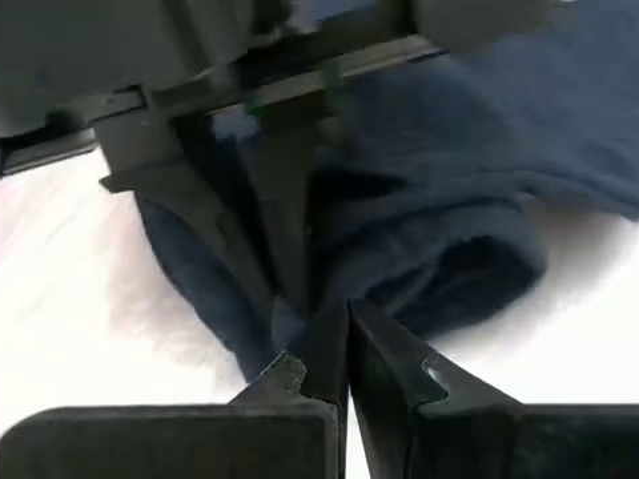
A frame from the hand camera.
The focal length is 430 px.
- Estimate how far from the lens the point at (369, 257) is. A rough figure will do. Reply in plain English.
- From the lens, the point at (369, 257) is about 14 centimetres away.
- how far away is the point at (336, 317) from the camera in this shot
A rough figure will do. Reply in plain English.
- In this image, the depth of the point at (336, 317) is roughly 9 centimetres.
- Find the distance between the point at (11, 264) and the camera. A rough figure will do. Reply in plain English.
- The z-distance from the camera to the point at (11, 264) is 22 centimetres.
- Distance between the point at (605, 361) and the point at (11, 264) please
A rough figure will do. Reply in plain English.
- The direct distance between the point at (605, 361) and the point at (11, 264) works out to 28 centimetres.
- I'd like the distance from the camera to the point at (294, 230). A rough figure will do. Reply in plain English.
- The distance between the lens and the point at (294, 230) is 14 centimetres.
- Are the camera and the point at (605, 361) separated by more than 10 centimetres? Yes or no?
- yes
